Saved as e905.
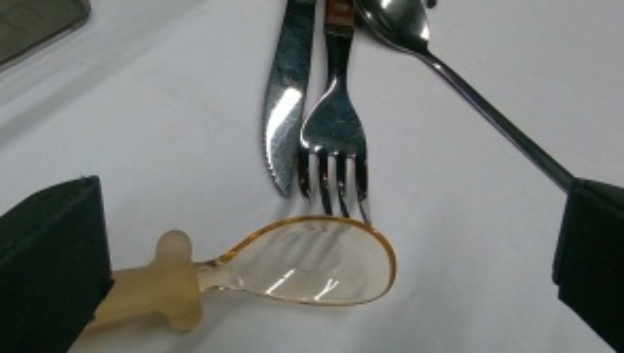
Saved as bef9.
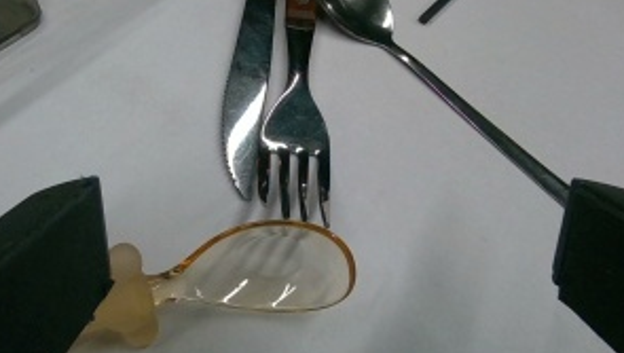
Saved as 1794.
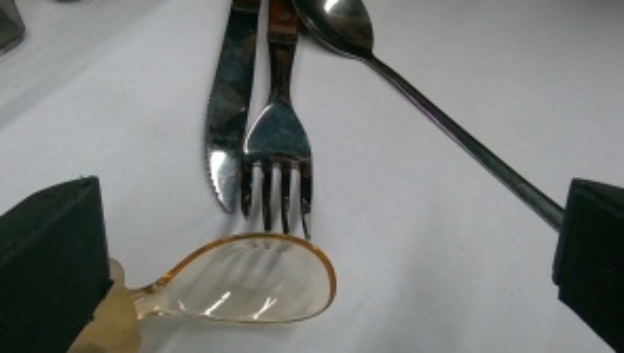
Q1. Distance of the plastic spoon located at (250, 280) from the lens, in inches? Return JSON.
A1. {"value_in": 5.2}

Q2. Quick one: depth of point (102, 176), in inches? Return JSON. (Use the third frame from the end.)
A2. {"value_in": 5.7}

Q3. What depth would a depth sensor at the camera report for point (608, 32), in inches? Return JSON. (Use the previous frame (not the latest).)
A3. {"value_in": 8.9}

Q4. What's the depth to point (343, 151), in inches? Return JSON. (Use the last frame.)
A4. {"value_in": 6.6}

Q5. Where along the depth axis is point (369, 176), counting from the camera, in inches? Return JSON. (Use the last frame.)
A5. {"value_in": 6.4}

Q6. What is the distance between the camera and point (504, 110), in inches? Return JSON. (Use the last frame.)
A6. {"value_in": 7.6}

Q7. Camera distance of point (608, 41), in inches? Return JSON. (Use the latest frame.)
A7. {"value_in": 9.4}

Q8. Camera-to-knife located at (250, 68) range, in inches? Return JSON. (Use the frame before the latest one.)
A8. {"value_in": 6.8}

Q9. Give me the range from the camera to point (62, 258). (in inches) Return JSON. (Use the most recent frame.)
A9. {"value_in": 2.7}

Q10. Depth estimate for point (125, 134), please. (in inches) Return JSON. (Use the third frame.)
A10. {"value_in": 6.3}

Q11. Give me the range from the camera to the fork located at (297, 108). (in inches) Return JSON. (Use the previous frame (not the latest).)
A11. {"value_in": 6.5}

